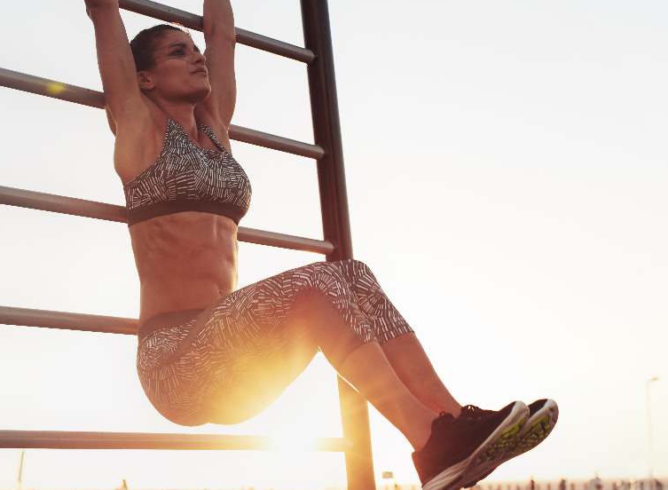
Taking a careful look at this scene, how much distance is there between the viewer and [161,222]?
2.31 metres

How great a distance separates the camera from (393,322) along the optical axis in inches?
79.2

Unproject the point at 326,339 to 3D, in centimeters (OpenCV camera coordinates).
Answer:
(-2, 21, 194)

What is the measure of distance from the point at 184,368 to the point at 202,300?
252 mm

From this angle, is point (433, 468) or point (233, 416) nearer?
point (433, 468)

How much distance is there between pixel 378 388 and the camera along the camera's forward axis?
1.89m

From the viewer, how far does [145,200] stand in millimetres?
2318

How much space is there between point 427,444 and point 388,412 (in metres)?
0.12

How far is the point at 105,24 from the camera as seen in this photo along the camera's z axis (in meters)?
2.33

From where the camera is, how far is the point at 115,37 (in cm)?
235

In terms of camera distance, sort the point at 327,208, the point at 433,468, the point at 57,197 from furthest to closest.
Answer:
the point at 327,208 > the point at 57,197 > the point at 433,468

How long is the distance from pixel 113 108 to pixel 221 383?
81 cm

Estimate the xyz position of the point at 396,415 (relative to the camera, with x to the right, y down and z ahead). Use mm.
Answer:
(135, 365, 1878)

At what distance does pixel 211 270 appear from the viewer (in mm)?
2346

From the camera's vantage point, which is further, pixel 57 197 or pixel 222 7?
pixel 222 7

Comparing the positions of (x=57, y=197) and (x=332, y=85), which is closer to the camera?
(x=57, y=197)

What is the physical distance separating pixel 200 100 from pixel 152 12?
0.94 feet

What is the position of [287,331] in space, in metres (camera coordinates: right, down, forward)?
(-0.10, 0.20, 1.99)

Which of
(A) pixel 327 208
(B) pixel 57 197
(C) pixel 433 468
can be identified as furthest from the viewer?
(A) pixel 327 208

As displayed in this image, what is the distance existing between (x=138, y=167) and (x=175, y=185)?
0.13 metres

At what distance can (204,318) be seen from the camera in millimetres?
2090

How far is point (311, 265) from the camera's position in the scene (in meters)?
2.04

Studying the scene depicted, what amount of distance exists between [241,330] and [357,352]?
0.91 feet
